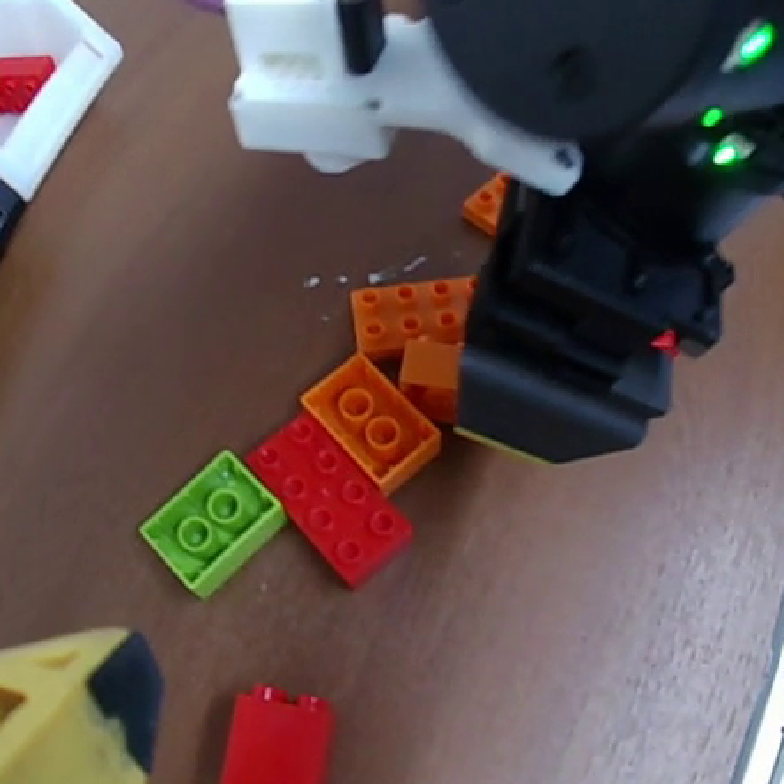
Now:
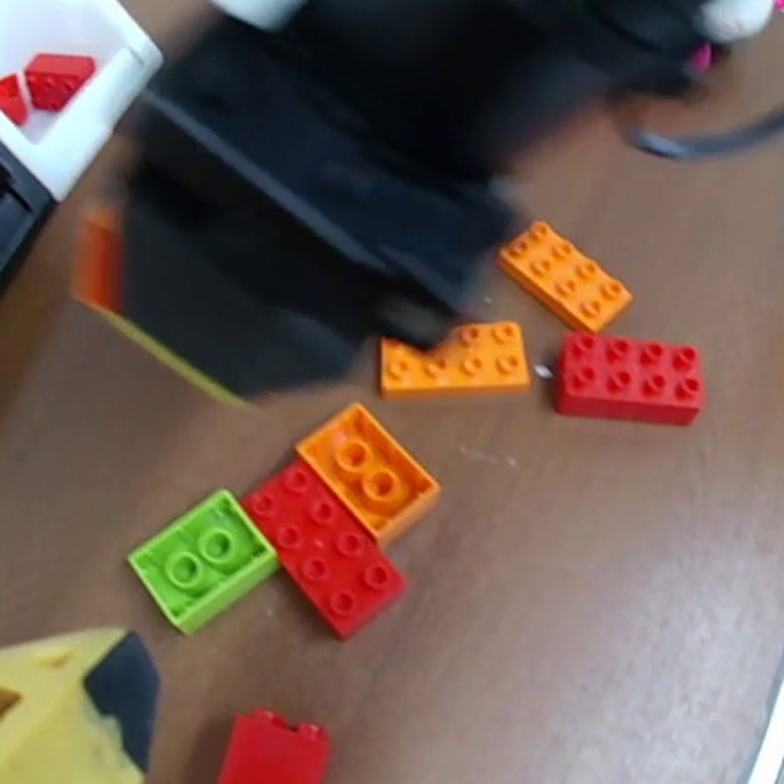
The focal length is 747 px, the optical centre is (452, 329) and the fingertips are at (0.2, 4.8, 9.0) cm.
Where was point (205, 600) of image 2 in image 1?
[217, 562]
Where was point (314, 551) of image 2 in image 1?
[320, 501]
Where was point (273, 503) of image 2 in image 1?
[278, 455]
